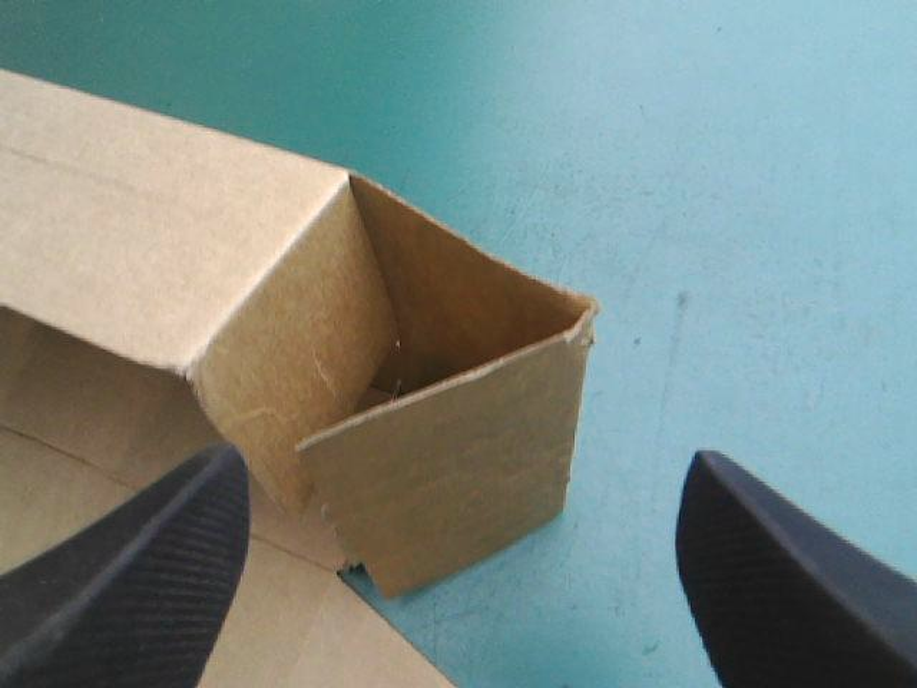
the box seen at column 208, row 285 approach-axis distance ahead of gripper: 147 millimeters
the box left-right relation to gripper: Left
